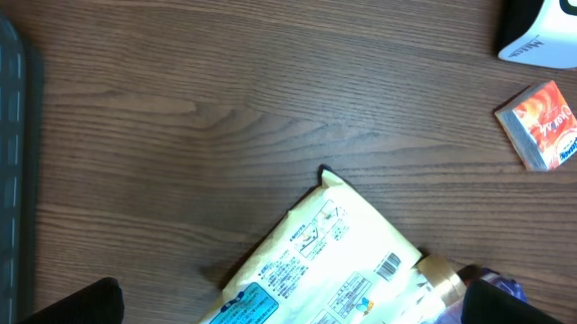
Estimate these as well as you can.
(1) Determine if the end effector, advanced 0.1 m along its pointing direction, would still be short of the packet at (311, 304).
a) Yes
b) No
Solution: a) Yes
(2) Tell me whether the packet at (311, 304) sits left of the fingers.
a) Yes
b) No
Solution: b) No
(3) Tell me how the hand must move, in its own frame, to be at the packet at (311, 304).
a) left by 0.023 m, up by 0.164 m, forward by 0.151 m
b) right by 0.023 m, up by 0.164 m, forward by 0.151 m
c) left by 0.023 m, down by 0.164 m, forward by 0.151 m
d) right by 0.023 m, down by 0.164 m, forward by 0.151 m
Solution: d) right by 0.023 m, down by 0.164 m, forward by 0.151 m
